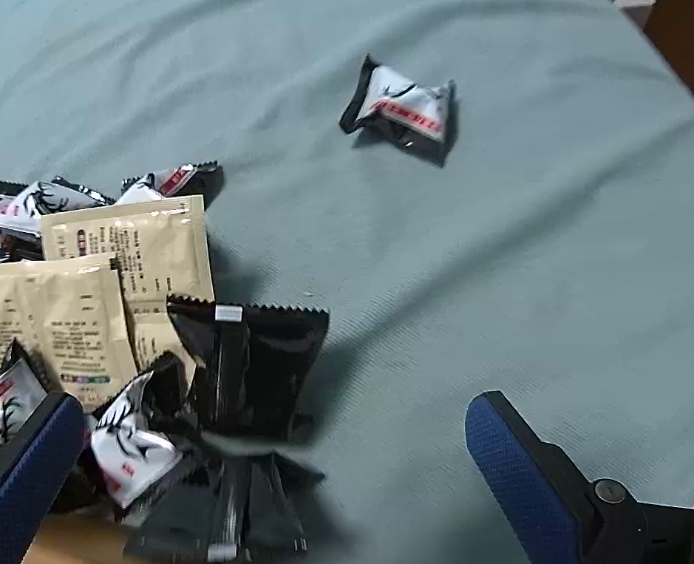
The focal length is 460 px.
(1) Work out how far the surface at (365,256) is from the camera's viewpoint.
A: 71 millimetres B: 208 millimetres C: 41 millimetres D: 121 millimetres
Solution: B: 208 millimetres
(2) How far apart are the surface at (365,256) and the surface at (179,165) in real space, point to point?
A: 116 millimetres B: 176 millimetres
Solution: A: 116 millimetres
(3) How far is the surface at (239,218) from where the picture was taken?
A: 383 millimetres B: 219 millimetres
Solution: B: 219 millimetres
